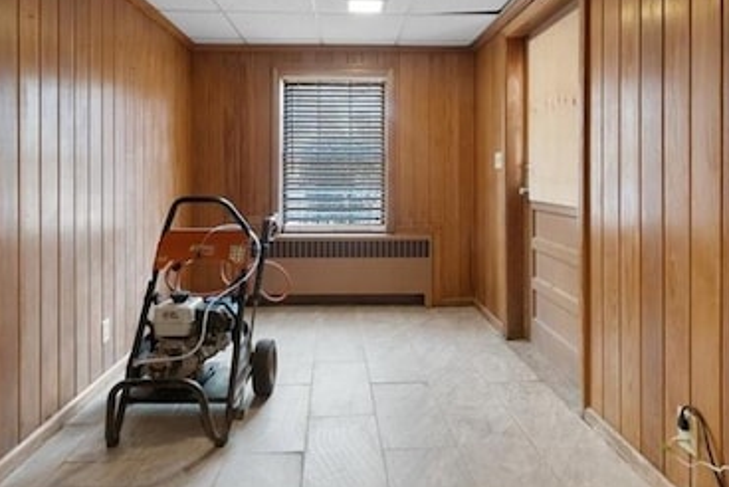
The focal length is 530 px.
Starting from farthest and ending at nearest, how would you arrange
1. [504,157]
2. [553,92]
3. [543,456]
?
[504,157], [553,92], [543,456]

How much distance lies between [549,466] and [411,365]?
1191mm

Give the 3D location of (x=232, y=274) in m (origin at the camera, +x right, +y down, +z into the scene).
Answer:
(-0.77, 0.16, 3.10)

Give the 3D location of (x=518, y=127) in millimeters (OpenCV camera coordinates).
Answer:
(1103, -855, 3770)

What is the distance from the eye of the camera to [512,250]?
3.92m

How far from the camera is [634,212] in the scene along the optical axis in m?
2.13

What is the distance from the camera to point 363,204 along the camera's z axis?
4781 mm

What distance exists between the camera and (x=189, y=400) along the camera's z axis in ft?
8.05

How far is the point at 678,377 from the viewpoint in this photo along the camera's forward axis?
1952 millimetres

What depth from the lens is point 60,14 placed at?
230 cm

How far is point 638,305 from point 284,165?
3226mm

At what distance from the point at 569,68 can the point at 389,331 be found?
87.0 inches

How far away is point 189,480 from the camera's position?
2.15 metres

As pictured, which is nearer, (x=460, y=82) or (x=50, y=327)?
(x=50, y=327)

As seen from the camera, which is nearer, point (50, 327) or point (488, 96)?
point (50, 327)

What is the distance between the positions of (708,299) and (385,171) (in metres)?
3.15

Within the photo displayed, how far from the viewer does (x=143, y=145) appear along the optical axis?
3408 millimetres

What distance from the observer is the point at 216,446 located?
2.40 meters

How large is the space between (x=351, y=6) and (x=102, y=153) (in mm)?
1815

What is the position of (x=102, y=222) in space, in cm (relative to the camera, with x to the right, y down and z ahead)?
(-146, -13, 289)

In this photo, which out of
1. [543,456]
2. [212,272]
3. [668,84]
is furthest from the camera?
[212,272]

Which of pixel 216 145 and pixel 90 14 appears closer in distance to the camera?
pixel 90 14

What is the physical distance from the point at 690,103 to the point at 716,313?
676 millimetres
